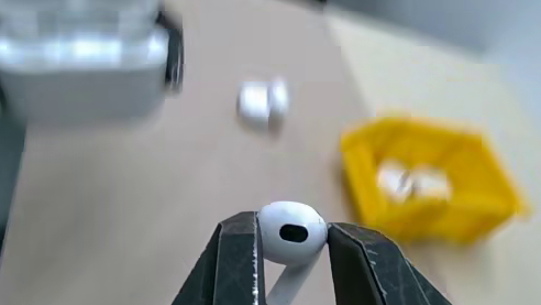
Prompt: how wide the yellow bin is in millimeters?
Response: Around 121 mm.

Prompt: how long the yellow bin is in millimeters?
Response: Around 169 mm.

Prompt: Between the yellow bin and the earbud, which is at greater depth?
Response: The yellow bin.

